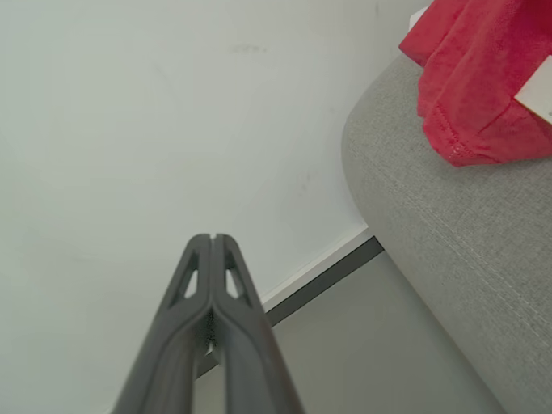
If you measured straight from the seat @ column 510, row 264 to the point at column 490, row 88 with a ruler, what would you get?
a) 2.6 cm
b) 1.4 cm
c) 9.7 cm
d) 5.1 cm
c) 9.7 cm
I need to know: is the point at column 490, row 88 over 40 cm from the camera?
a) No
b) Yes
a) No
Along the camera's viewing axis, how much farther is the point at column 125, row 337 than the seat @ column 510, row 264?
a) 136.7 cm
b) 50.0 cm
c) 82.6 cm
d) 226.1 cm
b) 50.0 cm
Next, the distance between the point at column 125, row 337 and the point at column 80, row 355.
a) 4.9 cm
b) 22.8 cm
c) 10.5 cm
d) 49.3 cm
c) 10.5 cm
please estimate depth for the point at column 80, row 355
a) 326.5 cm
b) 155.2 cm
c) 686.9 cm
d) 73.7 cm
d) 73.7 cm
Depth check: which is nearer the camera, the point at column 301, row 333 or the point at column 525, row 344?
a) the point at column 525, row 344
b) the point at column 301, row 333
a) the point at column 525, row 344
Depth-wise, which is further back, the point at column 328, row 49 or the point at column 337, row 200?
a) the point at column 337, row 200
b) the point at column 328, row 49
a) the point at column 337, row 200
